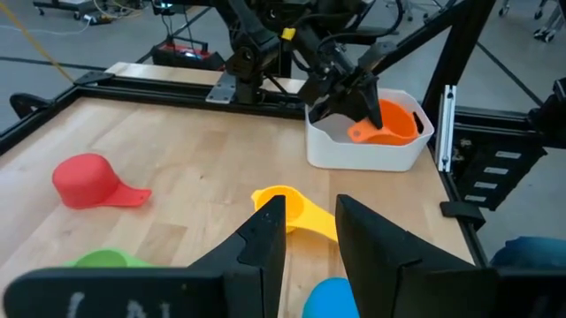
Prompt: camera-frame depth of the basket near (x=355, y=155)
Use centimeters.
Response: 45.8 centimeters

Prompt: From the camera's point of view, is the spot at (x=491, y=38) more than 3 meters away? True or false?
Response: true

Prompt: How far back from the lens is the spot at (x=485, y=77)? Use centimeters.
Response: 280.2 centimeters

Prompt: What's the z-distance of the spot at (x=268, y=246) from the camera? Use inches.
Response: 2.6 inches

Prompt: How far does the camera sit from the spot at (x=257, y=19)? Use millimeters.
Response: 494 millimeters

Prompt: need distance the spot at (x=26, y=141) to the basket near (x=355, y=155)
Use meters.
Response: 0.562 meters

